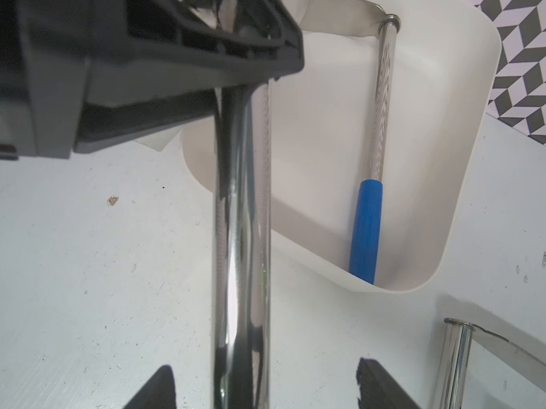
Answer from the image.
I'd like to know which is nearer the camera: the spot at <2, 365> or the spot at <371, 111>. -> The spot at <2, 365> is in front.
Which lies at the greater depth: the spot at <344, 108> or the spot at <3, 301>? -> Looks like the spot at <344, 108>.
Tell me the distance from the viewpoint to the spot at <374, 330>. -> It's about 29.9 cm away.
